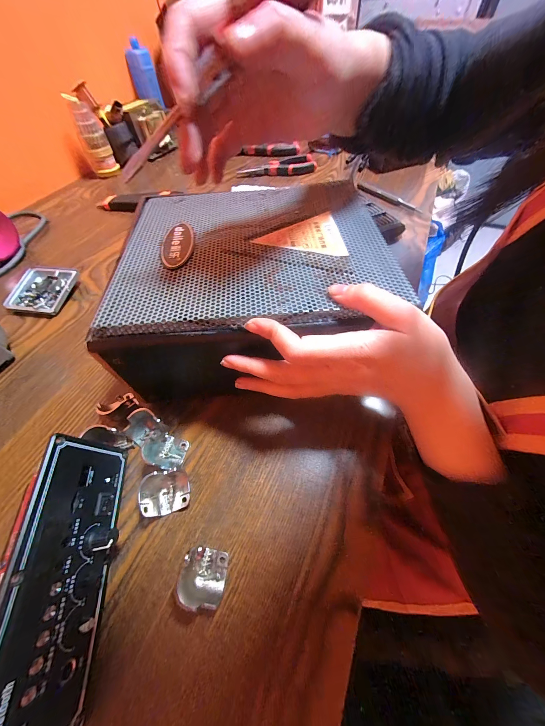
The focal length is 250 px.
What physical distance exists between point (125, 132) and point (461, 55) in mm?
594

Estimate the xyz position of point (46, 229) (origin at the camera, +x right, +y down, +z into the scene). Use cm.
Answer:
(-38.3, -22.7, 42.1)

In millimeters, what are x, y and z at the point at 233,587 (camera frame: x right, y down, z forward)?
(-26, 154, 170)

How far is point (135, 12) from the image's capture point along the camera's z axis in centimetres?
51.0

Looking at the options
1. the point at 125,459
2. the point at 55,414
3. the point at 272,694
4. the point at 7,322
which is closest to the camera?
the point at 272,694

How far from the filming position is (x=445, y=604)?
28.9 cm

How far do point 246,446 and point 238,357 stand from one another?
0.092 metres

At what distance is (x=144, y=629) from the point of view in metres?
0.159

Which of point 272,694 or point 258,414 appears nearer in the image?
point 272,694

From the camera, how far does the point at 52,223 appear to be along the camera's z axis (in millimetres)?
432

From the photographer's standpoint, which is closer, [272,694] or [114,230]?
[272,694]

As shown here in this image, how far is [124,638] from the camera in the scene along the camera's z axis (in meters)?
0.157

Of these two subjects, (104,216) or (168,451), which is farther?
(104,216)

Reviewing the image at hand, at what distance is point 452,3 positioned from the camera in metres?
0.922

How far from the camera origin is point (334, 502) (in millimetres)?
198

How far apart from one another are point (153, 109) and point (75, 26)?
0.199 metres

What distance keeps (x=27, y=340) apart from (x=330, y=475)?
1.204 feet

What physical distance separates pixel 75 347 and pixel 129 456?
0.510 feet

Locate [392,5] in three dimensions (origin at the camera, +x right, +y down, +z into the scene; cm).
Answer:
(43.3, -129.4, 90.0)

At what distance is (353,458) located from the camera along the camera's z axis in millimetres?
211

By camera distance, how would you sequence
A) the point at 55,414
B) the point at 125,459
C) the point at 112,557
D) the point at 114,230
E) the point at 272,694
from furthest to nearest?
the point at 114,230
the point at 55,414
the point at 125,459
the point at 112,557
the point at 272,694

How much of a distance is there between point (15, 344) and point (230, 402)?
269 millimetres

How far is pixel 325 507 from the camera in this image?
19.6cm
